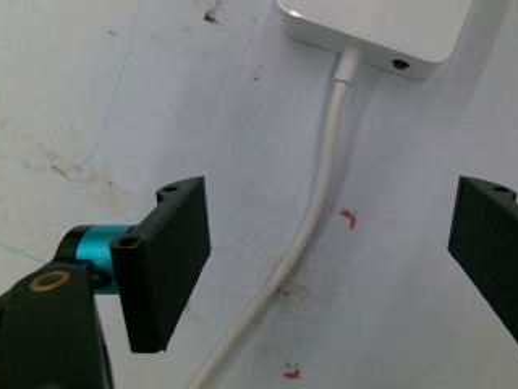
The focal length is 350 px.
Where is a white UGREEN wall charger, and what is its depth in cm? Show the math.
Location: (405, 31)
Endpoints: (300, 39), (457, 39)
Span in pixels = 457 - 300 = 157 px
Real span: about 7.7 cm
Depth = focal length * real span / span in pixels = 350 * 7.7 / 157 = 17.2 cm
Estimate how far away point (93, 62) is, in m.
0.202
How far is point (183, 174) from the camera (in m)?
0.201
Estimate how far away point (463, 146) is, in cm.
18.8
